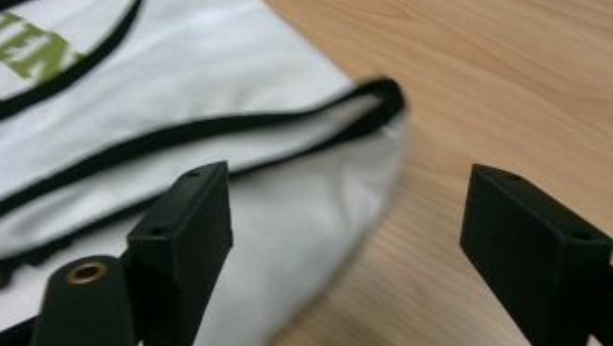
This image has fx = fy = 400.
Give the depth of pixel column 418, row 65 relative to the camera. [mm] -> 177 mm
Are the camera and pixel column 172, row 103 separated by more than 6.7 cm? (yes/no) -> Yes
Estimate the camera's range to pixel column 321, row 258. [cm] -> 13 cm
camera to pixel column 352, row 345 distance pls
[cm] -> 12 cm
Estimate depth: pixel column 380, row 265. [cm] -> 13 cm
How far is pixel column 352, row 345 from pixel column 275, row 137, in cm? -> 8 cm
